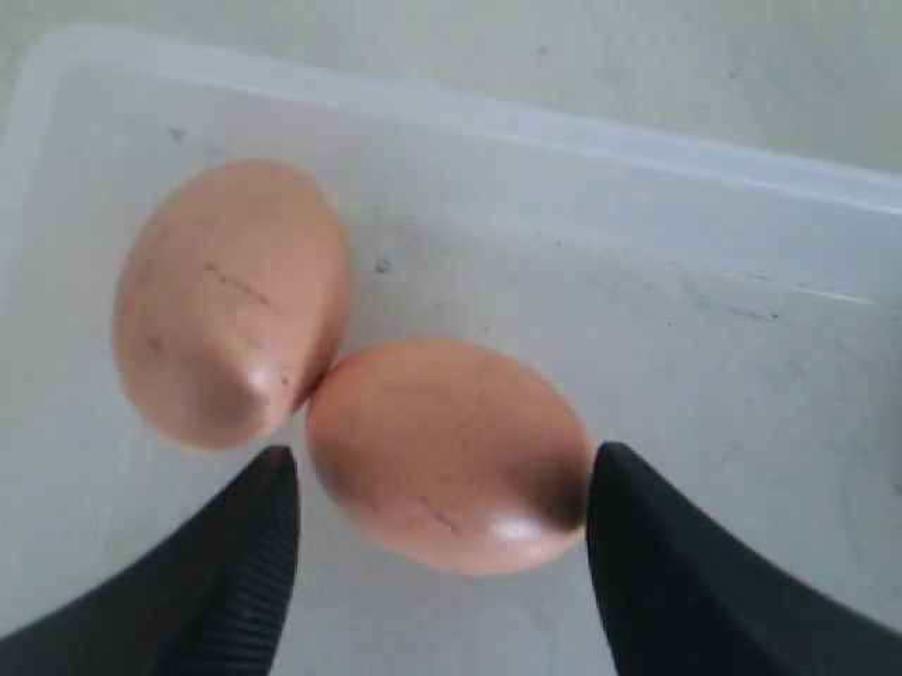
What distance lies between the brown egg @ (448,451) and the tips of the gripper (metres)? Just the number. 0.009
